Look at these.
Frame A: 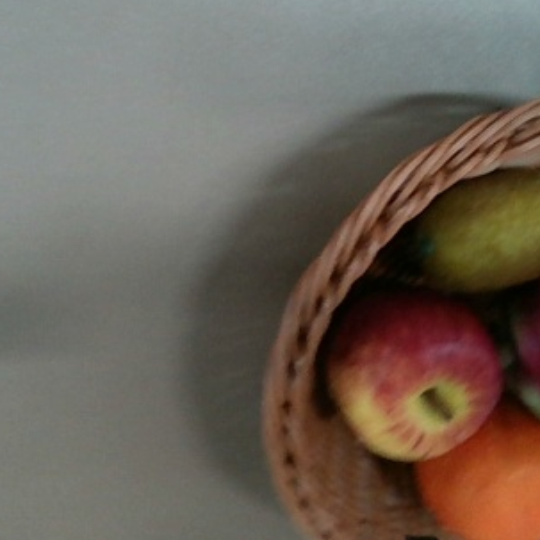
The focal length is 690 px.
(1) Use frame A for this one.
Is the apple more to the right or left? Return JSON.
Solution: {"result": "right"}
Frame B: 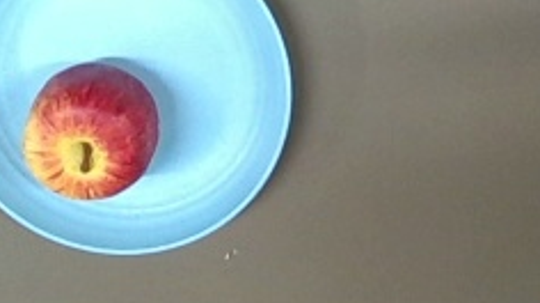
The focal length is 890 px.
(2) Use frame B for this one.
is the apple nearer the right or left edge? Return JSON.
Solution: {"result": "left"}
